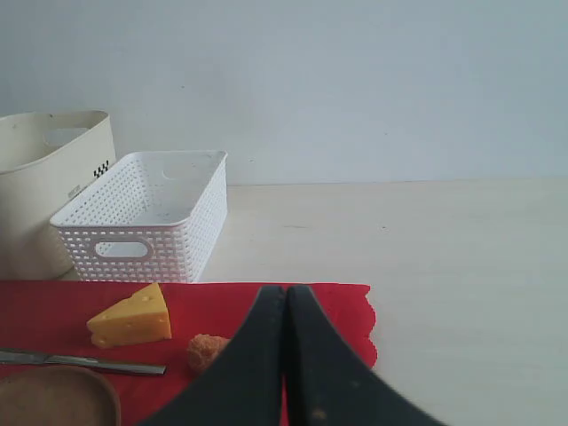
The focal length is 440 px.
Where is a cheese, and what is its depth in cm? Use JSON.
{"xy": [138, 319], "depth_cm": 39.0}
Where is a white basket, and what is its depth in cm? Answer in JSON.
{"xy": [119, 239], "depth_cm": 43.9}
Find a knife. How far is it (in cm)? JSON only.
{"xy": [34, 357], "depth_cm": 39.1}
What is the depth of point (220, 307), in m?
0.429
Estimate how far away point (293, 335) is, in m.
0.091
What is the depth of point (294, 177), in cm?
70.4
